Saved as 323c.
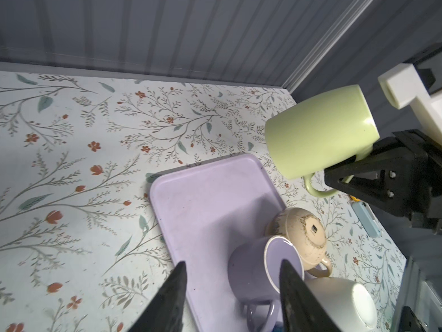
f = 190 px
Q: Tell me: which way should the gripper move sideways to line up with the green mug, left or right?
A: right
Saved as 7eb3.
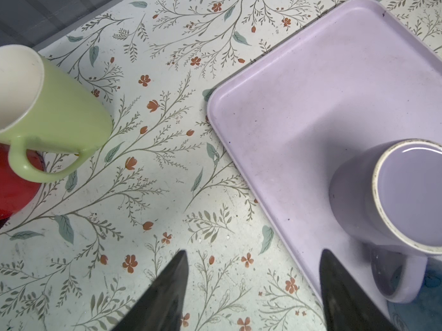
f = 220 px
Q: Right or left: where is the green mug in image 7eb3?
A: left
